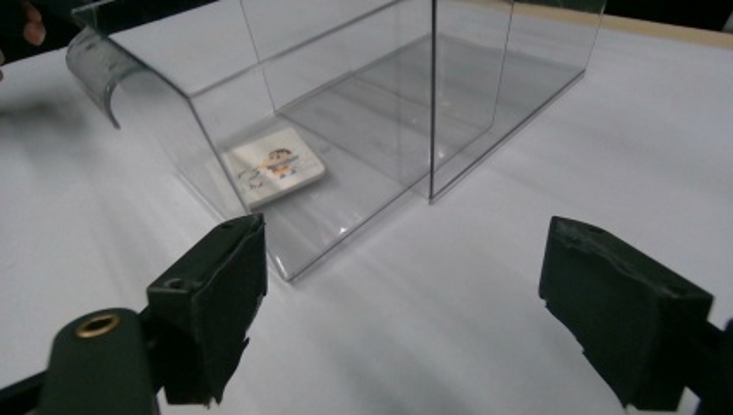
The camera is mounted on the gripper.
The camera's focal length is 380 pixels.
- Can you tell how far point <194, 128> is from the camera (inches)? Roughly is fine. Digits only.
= 5
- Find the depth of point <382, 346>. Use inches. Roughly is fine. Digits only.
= 6
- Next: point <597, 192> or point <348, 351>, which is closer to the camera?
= point <348, 351>
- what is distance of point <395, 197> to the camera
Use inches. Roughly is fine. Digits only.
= 8
